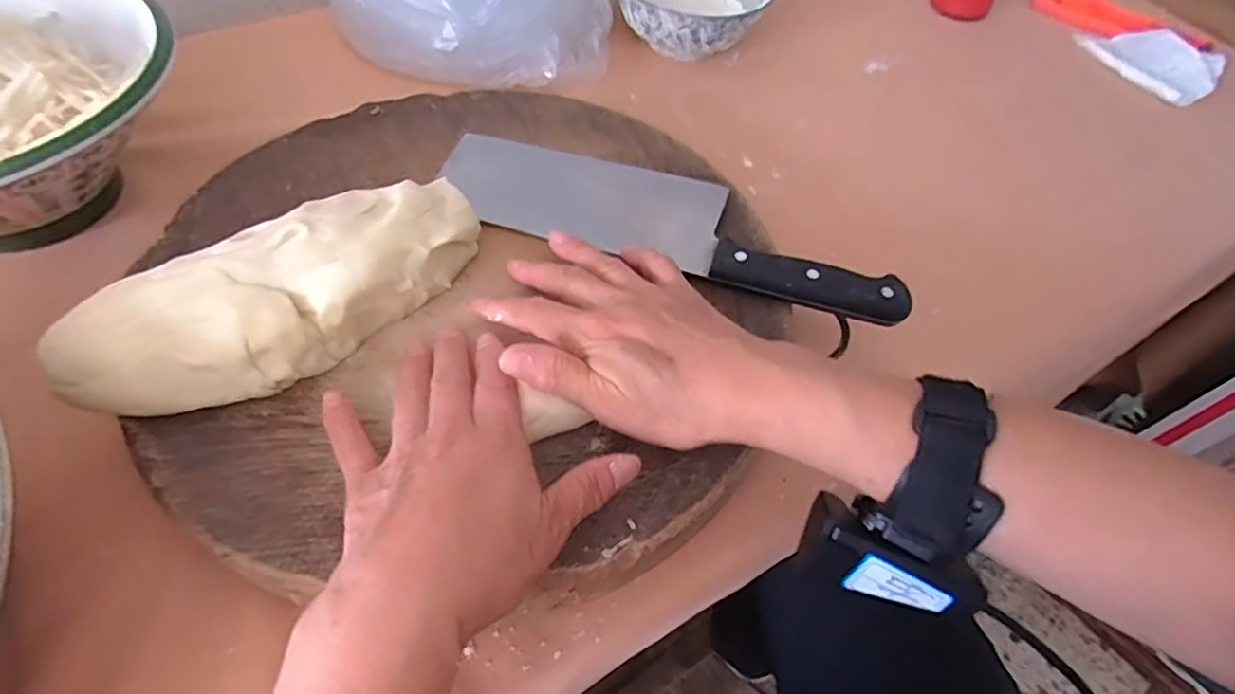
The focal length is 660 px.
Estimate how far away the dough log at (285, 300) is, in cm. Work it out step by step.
Opposite edges: (58, 394), (477, 219)
True size across the line of sight ≈ 22.7 cm
Size in pixels = √((477 - 58)² + (394 - 219)²) = 454 px
Depth = focal length × true size / size in pixels = 660 × 22.7 / 454 = 33.0 cm
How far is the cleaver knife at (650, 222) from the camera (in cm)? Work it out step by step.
Opposite edges: (444, 163), (904, 284)
True size across the line of sight ≈ 28.9 cm
Size in pixels = √((904 - 444)² + (284 - 163)²) = 476 px
Depth = focal length × true size / size in pixels = 660 × 28.9 / 476 = 40.1 cm
